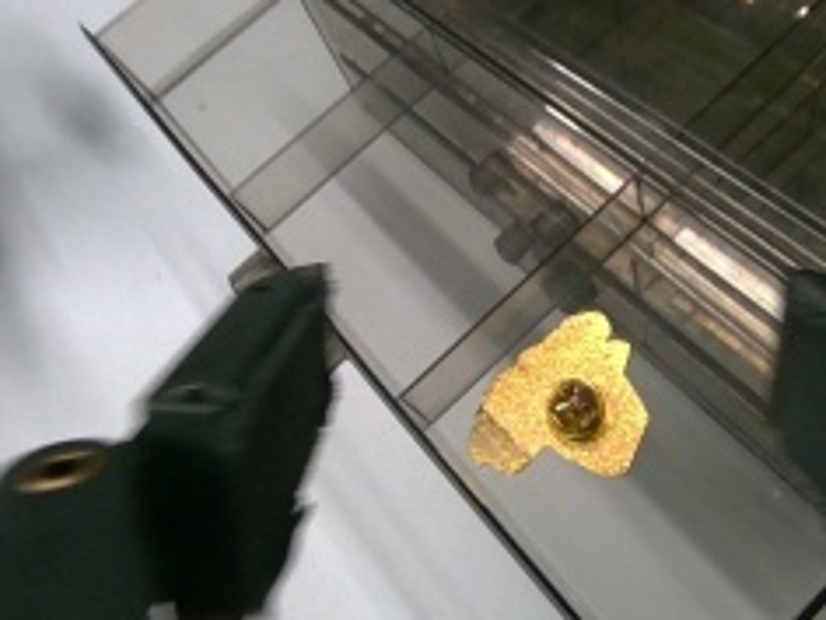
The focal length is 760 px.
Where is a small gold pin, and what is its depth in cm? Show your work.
Position in the image: (561, 404)
Edge pixels: (489, 390), (636, 395)
Size in the image = sqrt((636 - 489)^2 + (395 - 390)^2) = 147 px
True size: about 2.9 cm
Depth = focal length * true size / size in the image = 760 * 2.9 / 147 = 15.0 cm
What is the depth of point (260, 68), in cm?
23.5
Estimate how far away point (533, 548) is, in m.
0.209
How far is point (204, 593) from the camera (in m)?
0.070
